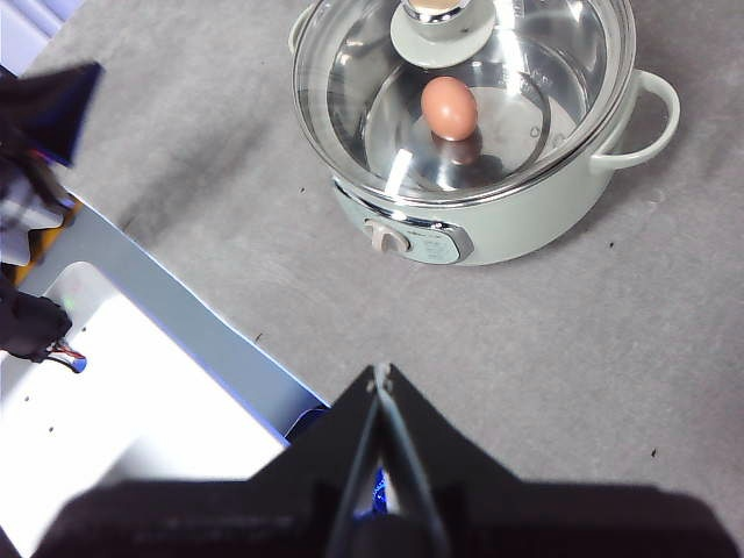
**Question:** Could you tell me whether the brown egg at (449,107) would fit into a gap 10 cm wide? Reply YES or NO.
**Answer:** YES

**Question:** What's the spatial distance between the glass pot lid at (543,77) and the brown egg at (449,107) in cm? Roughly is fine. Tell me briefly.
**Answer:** Approximately 10 cm.

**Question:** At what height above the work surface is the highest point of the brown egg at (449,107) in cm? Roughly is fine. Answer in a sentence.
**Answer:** Its top is 11 cm up.

